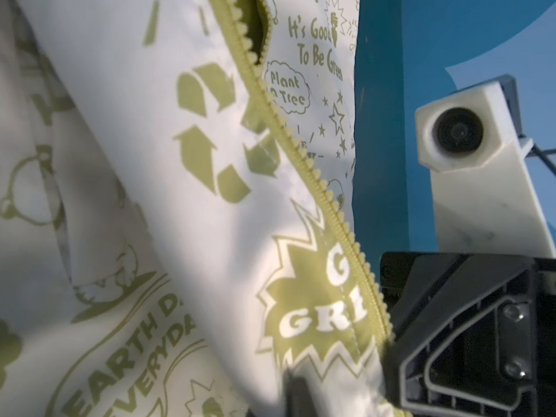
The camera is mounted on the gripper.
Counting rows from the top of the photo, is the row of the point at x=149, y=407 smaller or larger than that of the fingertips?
larger
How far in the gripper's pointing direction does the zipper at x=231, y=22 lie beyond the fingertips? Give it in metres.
0.021 meters
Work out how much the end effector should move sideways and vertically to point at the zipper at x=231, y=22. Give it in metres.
left by 0.010 meters, up by 0.094 meters
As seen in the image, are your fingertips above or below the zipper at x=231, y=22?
below
